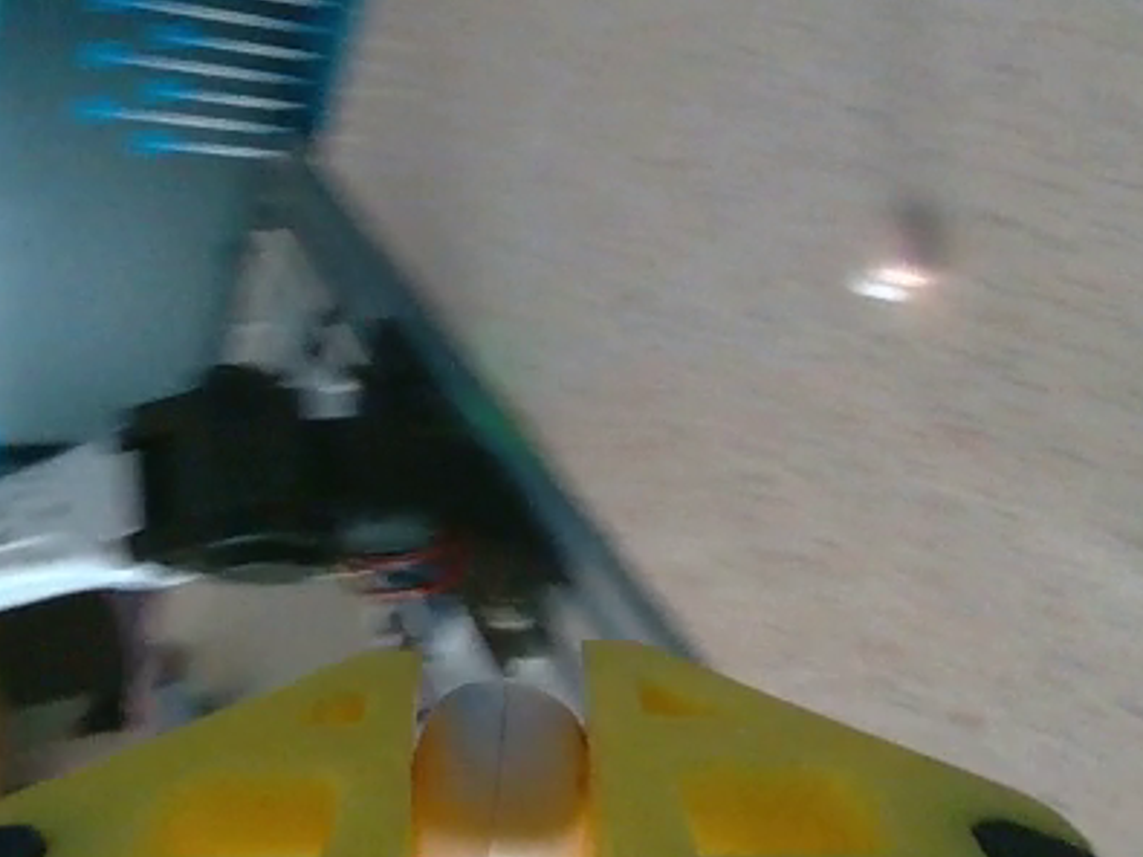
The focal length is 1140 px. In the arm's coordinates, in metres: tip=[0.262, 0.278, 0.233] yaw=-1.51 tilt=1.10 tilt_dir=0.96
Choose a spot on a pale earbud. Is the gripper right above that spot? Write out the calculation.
Pale earbud: at (499, 843)
Where the gripper would land: (501, 701)
Offset right in the image ≈ 0.007 m
Offset up in the image ≈ -0.008 m
Image right, in the arm's axes = (cos(yaw), sin(yaw)) = (cos(-1.51), sin(-1.51)) = (0.061, -0.998)
Image up, in the arm's axes = (-sin(yaw), cos(yaw)) = (0.998, 0.061)
Move = offset right × image right + offset up × image up = 0.007 × (0.061, -0.998) + (-0.008) × (0.998, 0.061) = (-0.008, -0.007) m
Target = tip + move = (0.262, 0.278) + (-0.008, -0.007) = (0.254, 0.271) m
Distance to move = √((-0.008)² + (-0.007)²) = 0.011 m
Lined up (within 0.02 m)? 0.011 < 0.02, so yes
